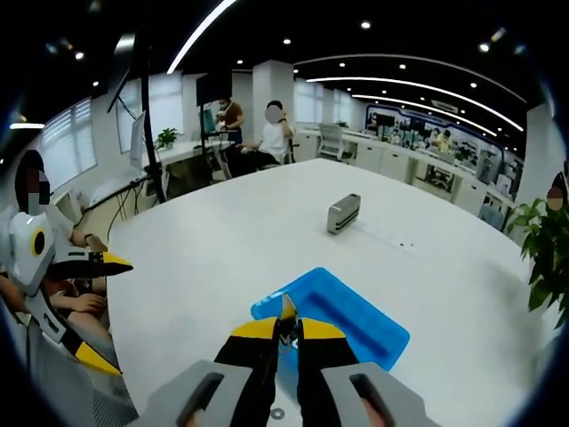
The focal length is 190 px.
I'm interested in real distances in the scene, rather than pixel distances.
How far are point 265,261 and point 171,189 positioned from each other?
2230 mm

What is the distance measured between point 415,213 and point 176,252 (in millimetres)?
708

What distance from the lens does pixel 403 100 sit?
361.8 cm

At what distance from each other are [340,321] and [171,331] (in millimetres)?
252

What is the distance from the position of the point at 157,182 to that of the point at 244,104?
396.3 cm

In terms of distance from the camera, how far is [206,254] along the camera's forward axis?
36.1cm

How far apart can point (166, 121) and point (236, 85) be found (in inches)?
68.55

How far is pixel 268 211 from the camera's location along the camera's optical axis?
1.697ft

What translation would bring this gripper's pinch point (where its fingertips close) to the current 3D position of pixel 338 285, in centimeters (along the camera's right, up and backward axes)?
(6.5, -1.7, -11.4)

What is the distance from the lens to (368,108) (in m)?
4.976

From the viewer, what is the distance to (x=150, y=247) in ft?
1.211

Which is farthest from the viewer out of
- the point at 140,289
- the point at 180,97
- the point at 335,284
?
the point at 180,97

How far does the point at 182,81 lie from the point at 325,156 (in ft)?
11.500

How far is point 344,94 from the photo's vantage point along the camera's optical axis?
4.755 meters

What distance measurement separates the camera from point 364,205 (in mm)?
555

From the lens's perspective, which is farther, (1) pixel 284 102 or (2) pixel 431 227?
(1) pixel 284 102

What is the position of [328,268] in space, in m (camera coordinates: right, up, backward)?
(0.077, -0.077, -0.337)

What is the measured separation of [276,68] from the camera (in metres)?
2.579

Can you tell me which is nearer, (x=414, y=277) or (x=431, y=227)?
(x=414, y=277)

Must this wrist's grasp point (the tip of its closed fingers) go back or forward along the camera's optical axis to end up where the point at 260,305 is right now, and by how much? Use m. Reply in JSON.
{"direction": "forward", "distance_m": 0.085}

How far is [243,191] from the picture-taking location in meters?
0.634

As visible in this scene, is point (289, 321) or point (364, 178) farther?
point (364, 178)

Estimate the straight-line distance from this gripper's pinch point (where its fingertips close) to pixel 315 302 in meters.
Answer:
0.157

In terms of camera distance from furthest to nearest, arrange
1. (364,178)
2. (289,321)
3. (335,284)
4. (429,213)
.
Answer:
(364,178) > (429,213) > (335,284) > (289,321)

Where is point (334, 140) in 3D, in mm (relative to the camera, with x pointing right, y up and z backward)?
(670, 1211, -2378)

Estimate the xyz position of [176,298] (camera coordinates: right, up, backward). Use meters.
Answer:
(-0.187, -0.122, -0.263)

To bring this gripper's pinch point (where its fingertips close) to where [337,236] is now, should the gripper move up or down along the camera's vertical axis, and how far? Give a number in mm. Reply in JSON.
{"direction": "up", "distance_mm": 40}
